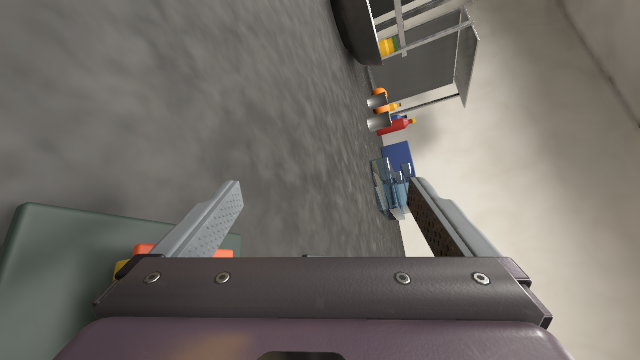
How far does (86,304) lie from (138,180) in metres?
0.079

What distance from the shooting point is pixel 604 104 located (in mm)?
2362

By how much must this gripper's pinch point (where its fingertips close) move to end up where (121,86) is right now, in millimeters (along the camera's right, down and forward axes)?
(-144, -75, 12)

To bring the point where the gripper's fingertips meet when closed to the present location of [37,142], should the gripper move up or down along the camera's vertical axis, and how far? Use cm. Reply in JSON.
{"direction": "up", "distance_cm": 2.8}

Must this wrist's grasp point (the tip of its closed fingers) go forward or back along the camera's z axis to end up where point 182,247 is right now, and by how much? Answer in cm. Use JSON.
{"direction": "back", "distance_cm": 6.1}

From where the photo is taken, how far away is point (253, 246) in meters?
0.270

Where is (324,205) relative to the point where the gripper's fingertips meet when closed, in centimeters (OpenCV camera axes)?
(0.7, 4.4, 33.5)

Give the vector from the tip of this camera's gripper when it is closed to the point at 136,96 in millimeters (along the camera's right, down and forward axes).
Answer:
(-140, -71, 21)

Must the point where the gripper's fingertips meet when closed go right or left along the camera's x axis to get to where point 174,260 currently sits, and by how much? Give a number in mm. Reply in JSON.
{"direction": "left", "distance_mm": 48}

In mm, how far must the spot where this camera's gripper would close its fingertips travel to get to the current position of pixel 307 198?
268

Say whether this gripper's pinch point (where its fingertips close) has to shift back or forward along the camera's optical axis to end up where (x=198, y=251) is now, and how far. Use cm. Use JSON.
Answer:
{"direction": "back", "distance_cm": 5.2}

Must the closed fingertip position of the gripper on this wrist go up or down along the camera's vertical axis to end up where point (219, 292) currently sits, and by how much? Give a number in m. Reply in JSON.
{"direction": "down", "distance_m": 0.022}

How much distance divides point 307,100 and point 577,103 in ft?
10.768

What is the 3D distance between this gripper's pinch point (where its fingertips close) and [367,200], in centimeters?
79.3

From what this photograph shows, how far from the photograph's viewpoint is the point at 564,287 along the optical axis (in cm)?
209.8

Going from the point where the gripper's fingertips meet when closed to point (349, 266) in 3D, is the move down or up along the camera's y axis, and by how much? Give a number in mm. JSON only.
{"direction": "down", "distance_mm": 17}

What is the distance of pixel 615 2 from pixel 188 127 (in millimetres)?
3674

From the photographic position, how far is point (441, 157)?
111.14 inches

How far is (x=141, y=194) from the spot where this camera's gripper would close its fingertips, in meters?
0.128

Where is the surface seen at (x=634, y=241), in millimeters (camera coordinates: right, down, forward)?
(2585, 506, 2014)
